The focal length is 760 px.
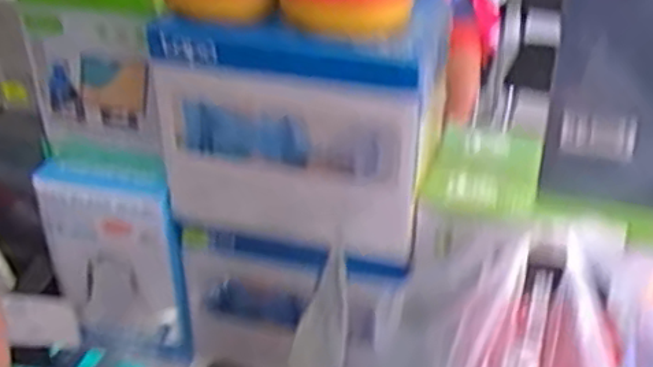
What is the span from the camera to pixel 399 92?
0.473 meters

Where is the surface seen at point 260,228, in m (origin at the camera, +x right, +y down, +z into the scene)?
(-0.048, 0.033, 0.564)

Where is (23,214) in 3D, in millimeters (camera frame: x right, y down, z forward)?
(-275, 28, 701)

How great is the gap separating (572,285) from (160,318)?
358 mm

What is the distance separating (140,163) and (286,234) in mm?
121

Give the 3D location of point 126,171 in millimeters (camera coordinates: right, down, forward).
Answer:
(-149, -9, 575)

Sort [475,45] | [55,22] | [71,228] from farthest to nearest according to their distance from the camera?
[475,45]
[71,228]
[55,22]

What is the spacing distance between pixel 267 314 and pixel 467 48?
2142 millimetres

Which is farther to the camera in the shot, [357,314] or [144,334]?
[144,334]

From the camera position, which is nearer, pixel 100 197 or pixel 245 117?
pixel 245 117

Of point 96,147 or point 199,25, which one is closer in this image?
point 199,25

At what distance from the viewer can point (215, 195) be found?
0.559 metres

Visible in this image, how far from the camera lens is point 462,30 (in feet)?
8.454

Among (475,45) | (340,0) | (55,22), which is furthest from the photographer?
(475,45)

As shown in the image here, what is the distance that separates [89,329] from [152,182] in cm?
15.8

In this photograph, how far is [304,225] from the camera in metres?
0.550

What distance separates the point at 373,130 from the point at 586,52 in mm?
138

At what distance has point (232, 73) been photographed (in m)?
0.494

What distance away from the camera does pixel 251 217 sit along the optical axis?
562mm

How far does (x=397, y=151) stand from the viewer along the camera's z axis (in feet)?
1.600

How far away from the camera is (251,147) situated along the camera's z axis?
1.707 feet

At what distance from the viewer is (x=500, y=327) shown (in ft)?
1.231

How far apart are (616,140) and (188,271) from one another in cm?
33.2
